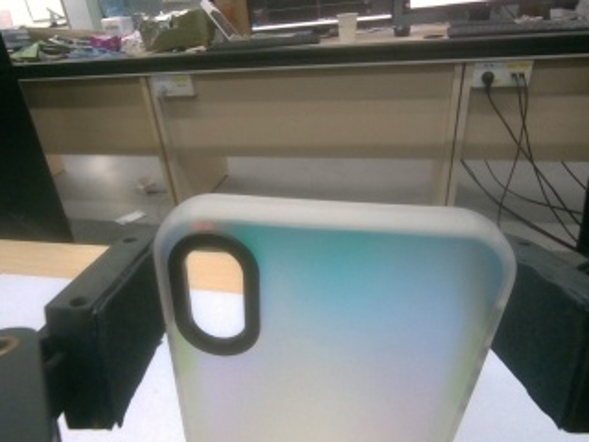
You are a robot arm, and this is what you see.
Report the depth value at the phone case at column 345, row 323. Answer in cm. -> ~7.9 centimetres
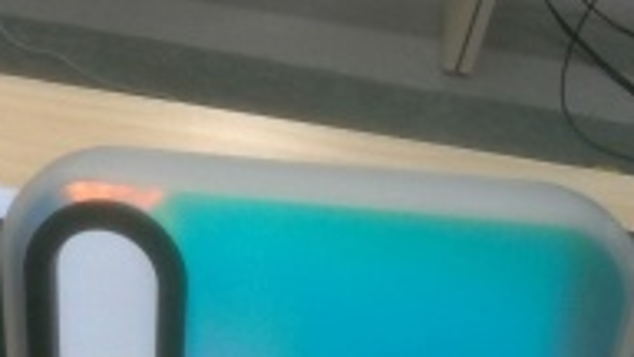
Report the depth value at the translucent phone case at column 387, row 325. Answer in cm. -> ~7.7 centimetres
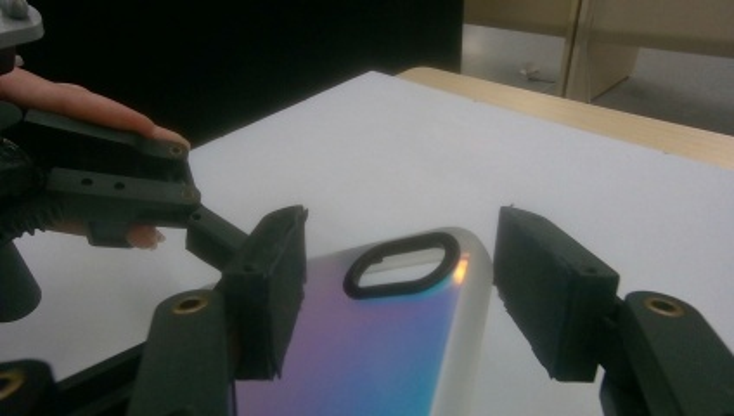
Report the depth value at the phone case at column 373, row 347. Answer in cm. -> ~7.9 centimetres
